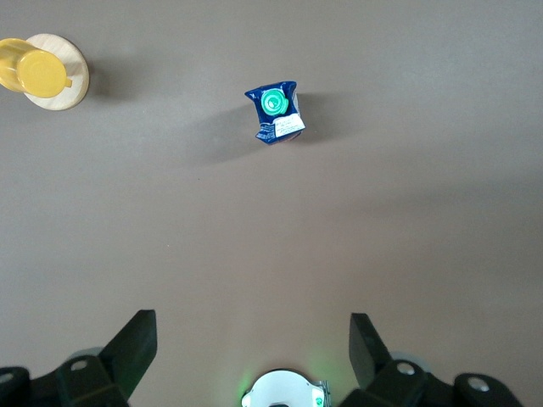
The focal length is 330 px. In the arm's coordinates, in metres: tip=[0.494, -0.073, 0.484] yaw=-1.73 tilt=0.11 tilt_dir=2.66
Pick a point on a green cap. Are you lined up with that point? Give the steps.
Green cap: at (274, 102)
Spot straight below the gripper: (277, 190)
Gap right in the picture ≈ 0.002 m
Gap up in the picture ≈ 0.143 m
Picture right, in the arm's axes = (cos(yaw), sin(yaw)) = (cos(-1.73), sin(-1.73)) = (-0.159, -0.987)
Picture up, in the arm's axes = (-sin(yaw), cos(yaw)) = (0.987, -0.159)
Move = gap right × picture right + gap up × picture up = 0.002 × (-0.159, -0.987) + 0.143 × (0.987, -0.159) = (0.141, -0.025) m
Target = tip + move = (0.494, -0.073) + (0.141, -0.025) = (0.635, -0.098) m
Length of the move = √(0.141² + (-0.025)²) = 0.143 m
Lined up (within 0.02 m)? 0.143 ≥ 0.02, so no
